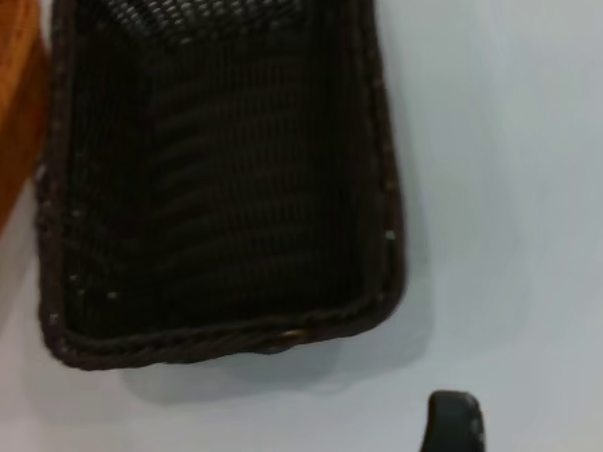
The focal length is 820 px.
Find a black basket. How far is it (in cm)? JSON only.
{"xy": [216, 151], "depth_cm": 59.2}
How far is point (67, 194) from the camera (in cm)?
50.0
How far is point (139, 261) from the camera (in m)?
0.55
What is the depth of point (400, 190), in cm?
46.5
